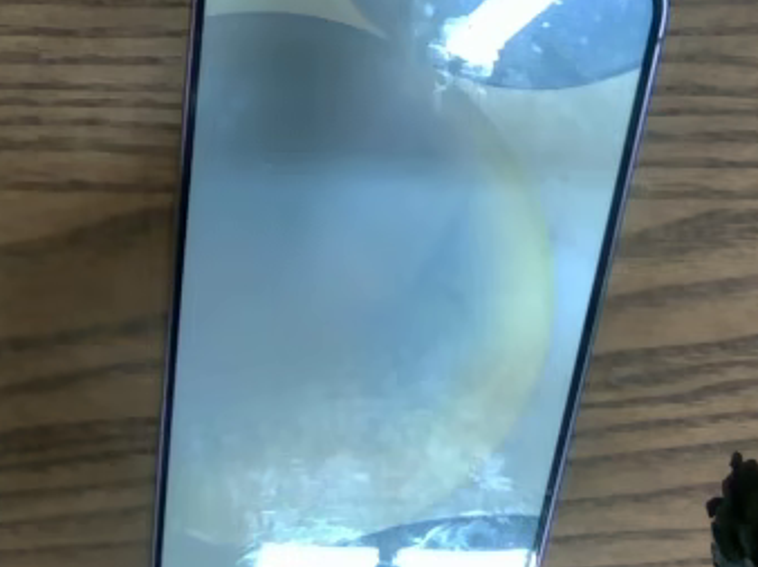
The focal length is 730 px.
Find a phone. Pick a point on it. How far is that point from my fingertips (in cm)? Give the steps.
Where the fingertips would meet: pixel (320, 505), depth ≈ 9.5 cm
Phone: pixel (422, 54), depth ≈ 11.8 cm
Forward = object depth - fingertip depth = 11.8 - 9.5 = 2.3 cm
Right of the fingertips ≈ 1.6 cm
Down from the fingertips ≈ -6.5 cm
Total distance = sqrt(forward^2 + right^2 + down^2) = sqrt(2.3^2 + 1.6^2 + (-6.5)^2) = 7.1 cm
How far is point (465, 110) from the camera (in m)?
0.120
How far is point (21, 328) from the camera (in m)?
0.141
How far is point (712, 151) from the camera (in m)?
0.130
